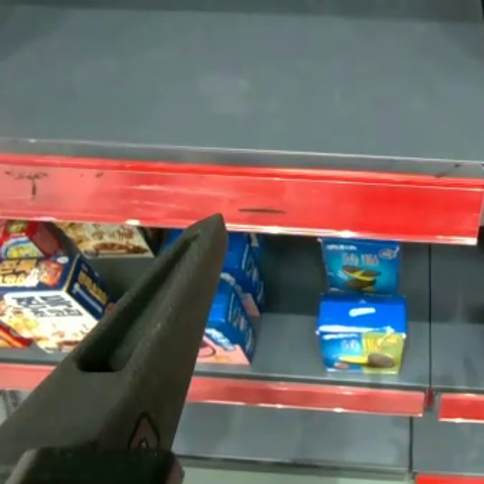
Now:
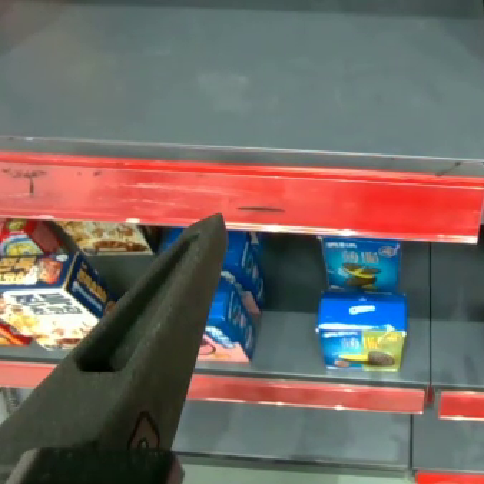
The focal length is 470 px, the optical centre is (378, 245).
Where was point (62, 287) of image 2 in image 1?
[62, 289]
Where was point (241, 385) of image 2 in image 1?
[241, 388]
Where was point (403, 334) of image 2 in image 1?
[402, 336]
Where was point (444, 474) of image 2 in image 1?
[444, 477]
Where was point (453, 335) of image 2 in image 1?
[452, 337]
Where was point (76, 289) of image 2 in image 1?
[77, 292]
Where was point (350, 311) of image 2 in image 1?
[350, 313]
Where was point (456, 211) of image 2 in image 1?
[454, 212]
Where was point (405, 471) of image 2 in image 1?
[405, 474]
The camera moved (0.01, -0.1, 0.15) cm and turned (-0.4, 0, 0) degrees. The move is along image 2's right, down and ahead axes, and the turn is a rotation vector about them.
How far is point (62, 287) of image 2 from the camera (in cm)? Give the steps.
Same point in image 1: (62, 289)
Lens distortion: small
With the camera's turn undone = (62, 289) rotated by (0.4, 0, 0) degrees = (62, 286)
Disparity in y = 286 - 287 = -1 px, too small to triangulate
Depth ≈ 48.1 cm
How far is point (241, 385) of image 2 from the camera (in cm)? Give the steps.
Same point in image 1: (241, 388)
Lens distortion: small
With the camera's turn undone = (241, 388) rotated by (0.4, 0, 0) degrees = (241, 384)
Disparity in y = 384 - 385 = -1 px, too small to triangulate
Depth ≈ 60.2 cm
